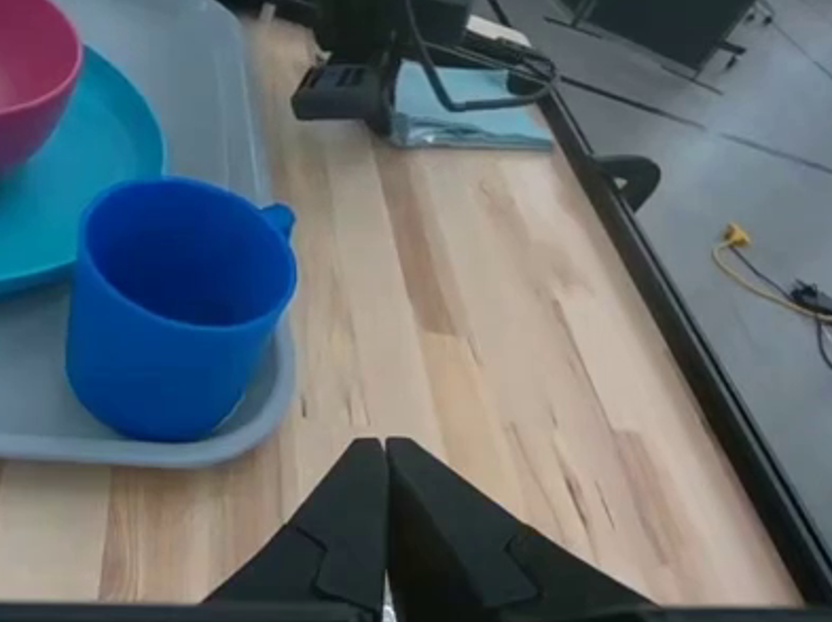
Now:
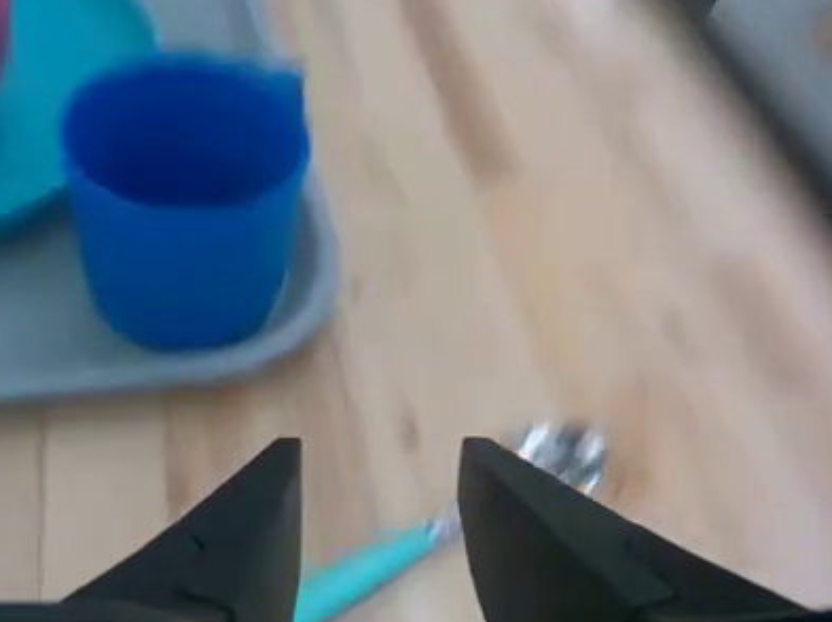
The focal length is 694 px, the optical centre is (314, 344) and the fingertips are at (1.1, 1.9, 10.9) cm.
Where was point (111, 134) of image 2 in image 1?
[128, 235]
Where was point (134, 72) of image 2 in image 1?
[164, 190]
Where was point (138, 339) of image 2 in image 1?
[104, 419]
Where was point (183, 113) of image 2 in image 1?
[191, 234]
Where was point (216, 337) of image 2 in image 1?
[174, 431]
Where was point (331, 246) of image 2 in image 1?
[289, 372]
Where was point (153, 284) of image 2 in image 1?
[134, 374]
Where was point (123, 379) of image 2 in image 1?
[85, 454]
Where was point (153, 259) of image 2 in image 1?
[142, 353]
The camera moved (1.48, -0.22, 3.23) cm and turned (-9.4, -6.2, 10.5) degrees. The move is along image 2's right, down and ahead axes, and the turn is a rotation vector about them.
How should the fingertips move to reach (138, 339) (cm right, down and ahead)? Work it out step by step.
Match in image 1: (104, 419)
Lens distortion: small
Without the rotation = (104, 419) rotated by (9.4, 6.2, -10.5) degrees = (191, 334)
Parallax in x = 191 - 138 = 53 px
Pixels from centre = 191 - 314 = -123 px
Depth = (focal length × move right - pixels from centre × move ahead) / parallax = (694 × 1.48 - (-123) × 3.23) / 53 = (1027.12 - (-397.29)) / 53 = 1424.41 / 53 = 26.9 cm
Right of the camera = (x - centre x) × depth / focal length = (138 - 314) × 26.9 / 694 = -6.8 cm
Down from the camera = (y - centre y) × depth / focal length = (339 - 344) × 26.9 / 694 = -0.2 cm
Offset = (right, down, depth) - fingertips = (-6.8, -0.2, 26.9) - (1.1, 1.9, 10.9) = (-7.9, -2.1, 16.0) cm
Between the fingers? no
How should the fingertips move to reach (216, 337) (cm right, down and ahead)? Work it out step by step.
Match in image 1: (174, 431)
Lens distortion: small
Without the rotation = (174, 431) rotated by (9.4, 6.2, -10.5) degrees = (259, 333)
Parallax in x = 259 - 216 = 43 px
Pixels from centre = 259 - 314 = -55 px
Depth = (focal length × move right - pixels from centre × move ahead) / parallax = (694 × 1.48 - (-55) × 3.23) / 43 = (1027.12 - (-177.65)) / 43 = 1204.77 / 43 = 28.0 cm
Right of the camera = (x - centre x) × depth / focal length = (216 - 314) × 28.0 / 694 = -4.0 cm
Down from the camera = (y - centre y) × depth / focal length = (337 - 344) × 28.0 / 694 = -0.3 cm
Offset = (right, down, depth) - fingertips = (-4.0, -0.3, 28.0) - (1.1, 1.9, 10.9) = (-5.1, -2.2, 17.1) cm
Between the fingers? no
